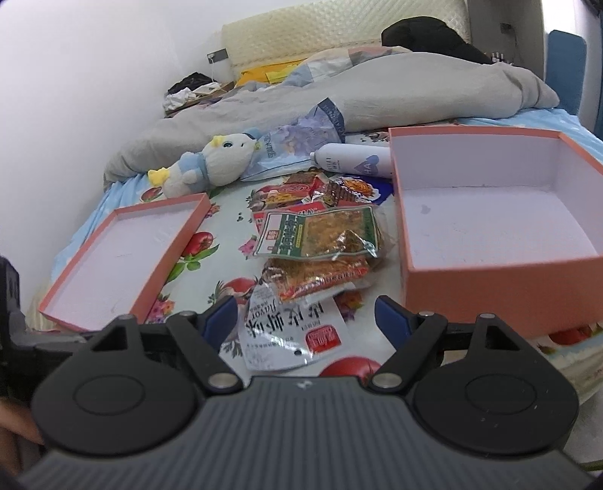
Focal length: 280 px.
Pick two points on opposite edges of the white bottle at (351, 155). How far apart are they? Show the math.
Physical size ≈ 5.6 cm
Edges: (350, 173), (352, 144)
Size in the image = √((352 - 350)² + (173 - 144)²) = 29 px
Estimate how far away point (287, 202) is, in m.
0.499
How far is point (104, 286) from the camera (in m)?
0.423
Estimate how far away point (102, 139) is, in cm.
118.1
